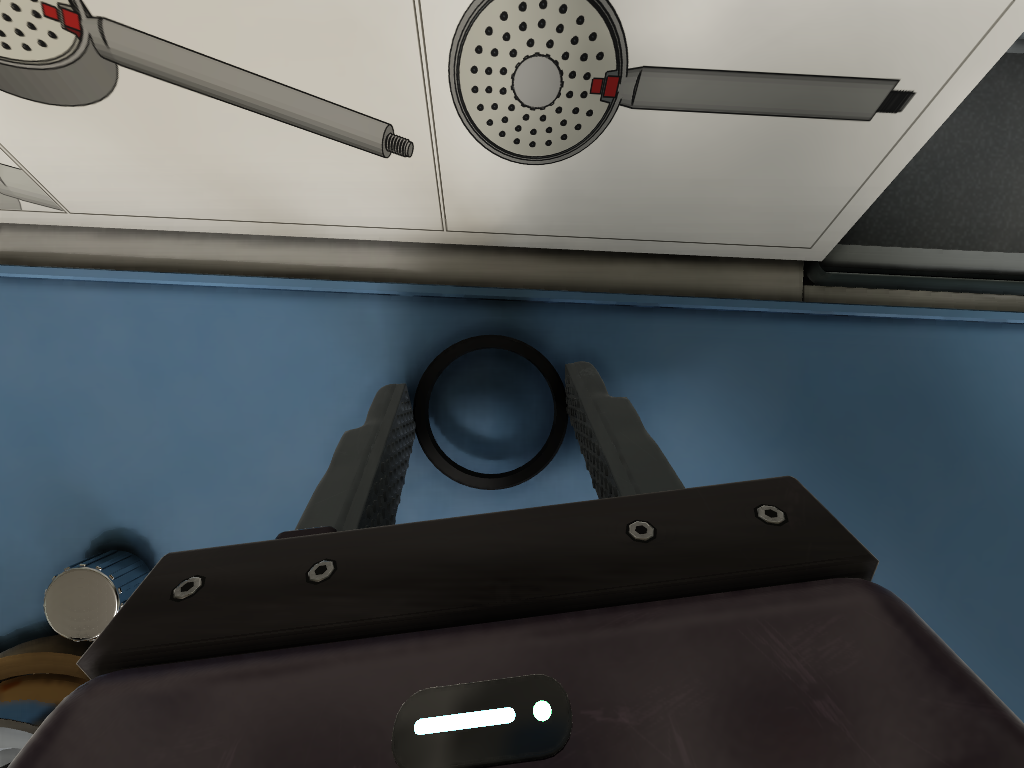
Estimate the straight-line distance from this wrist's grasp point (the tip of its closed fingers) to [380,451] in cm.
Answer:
5.3

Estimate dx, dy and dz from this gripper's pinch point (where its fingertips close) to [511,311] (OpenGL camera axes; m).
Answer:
(0.008, 0.035, -0.018)

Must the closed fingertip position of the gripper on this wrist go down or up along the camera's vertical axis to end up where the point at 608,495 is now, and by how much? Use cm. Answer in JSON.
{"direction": "down", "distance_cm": 2.3}

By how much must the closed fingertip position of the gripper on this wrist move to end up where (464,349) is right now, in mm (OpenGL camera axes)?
(-9, 17, 1)

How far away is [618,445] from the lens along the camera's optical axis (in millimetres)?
110

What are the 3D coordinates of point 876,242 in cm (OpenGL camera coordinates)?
(17.0, 6.6, -20.5)

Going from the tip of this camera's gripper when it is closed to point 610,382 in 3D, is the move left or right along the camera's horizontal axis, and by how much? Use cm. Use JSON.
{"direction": "right", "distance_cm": 5.0}

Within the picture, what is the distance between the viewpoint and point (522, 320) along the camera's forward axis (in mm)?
182

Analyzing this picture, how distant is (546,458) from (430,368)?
54 mm

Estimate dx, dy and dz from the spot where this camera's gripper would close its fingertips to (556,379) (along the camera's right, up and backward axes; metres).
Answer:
(0.025, 0.006, 0.000)

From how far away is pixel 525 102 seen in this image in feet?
0.442

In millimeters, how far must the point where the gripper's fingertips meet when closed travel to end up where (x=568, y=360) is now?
40

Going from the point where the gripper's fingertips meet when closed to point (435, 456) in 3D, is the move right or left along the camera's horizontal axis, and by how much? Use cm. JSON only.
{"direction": "left", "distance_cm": 2.0}

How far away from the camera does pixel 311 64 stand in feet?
0.417

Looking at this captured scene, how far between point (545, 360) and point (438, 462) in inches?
2.16

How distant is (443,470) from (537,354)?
55mm

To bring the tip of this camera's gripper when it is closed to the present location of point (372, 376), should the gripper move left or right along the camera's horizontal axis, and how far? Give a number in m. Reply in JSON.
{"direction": "left", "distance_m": 0.049}

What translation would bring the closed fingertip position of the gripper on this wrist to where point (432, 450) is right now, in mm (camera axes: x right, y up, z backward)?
(-21, -20, 1)

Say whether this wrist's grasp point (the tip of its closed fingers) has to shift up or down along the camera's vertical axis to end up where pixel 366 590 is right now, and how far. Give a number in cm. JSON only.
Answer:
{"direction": "down", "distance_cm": 2.6}

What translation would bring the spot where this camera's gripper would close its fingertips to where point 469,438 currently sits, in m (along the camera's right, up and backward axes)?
(-0.009, -0.018, -0.018)
